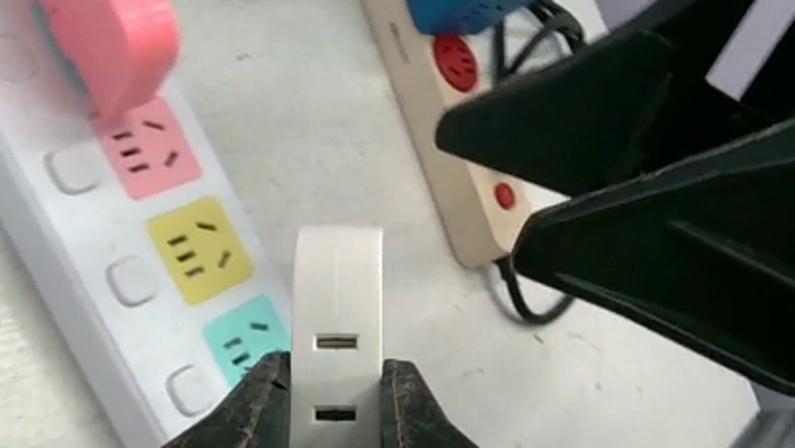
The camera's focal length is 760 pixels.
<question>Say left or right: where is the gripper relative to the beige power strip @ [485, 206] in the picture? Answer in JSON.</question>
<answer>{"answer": "left"}</answer>
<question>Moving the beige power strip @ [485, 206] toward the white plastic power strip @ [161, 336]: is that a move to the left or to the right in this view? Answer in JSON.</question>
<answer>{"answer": "left"}</answer>
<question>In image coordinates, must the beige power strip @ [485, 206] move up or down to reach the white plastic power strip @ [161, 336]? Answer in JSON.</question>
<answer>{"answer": "down"}</answer>
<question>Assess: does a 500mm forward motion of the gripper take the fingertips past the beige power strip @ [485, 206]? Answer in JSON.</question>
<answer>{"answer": true}</answer>
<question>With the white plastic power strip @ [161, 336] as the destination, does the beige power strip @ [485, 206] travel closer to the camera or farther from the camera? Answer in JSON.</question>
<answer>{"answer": "closer"}</answer>
